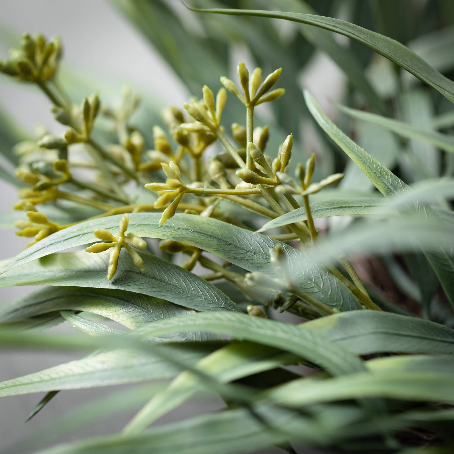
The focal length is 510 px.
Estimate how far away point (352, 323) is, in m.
0.187
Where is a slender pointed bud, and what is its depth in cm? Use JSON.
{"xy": [323, 183], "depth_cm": 18.1}
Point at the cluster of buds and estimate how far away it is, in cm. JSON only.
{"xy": [305, 180], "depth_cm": 19.1}
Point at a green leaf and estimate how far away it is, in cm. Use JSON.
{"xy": [327, 210], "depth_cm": 21.5}
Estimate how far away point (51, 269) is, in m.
0.231
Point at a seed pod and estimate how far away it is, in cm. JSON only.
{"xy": [243, 80], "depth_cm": 22.1}
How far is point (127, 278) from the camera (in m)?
0.221
